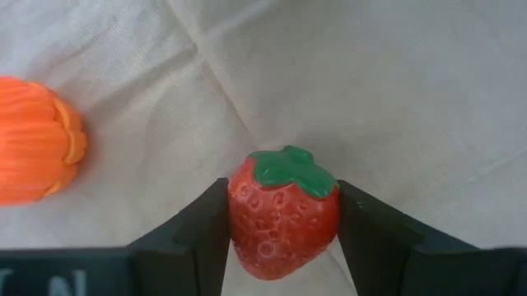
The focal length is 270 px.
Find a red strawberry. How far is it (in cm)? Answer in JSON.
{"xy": [283, 209], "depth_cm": 8.4}
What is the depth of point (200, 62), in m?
0.120
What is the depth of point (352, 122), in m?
0.118
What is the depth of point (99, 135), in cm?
12.5
